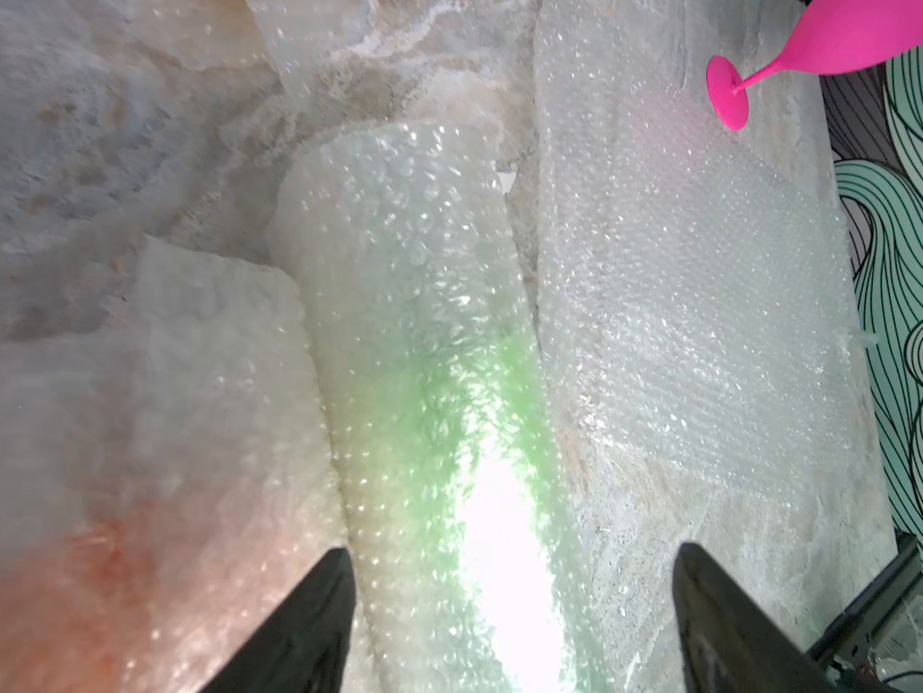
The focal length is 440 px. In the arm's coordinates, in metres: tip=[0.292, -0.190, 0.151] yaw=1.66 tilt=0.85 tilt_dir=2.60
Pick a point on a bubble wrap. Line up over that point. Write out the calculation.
Bubble wrap: at (389, 233)
Where the gripper would land: (395, 493)
Offset right in the image ≈ -0.012 m
Offset up in the image ≈ 0.084 m
Image right, in the arm's axes = (cos(yaw), sin(yaw)) = (cos(1.66), sin(1.66)) = (-0.089, 0.996)
Image up, in the arm's axes = (-sin(yaw), cos(yaw)) = (-0.996, -0.089)
Move = offset right × image right + offset up × image up = -0.012 × (-0.089, 0.996) + 0.084 × (-0.996, -0.089) = (-0.083, -0.019) m
Goal = tip + move = (0.292, -0.190) + (-0.083, -0.019) = (0.209, -0.209) m
Distance to move = √((-0.083)² + (-0.019)²) = 0.085 m
Lined up before moving (within 0.02 m)? 0.085 ≥ 0.02, so no
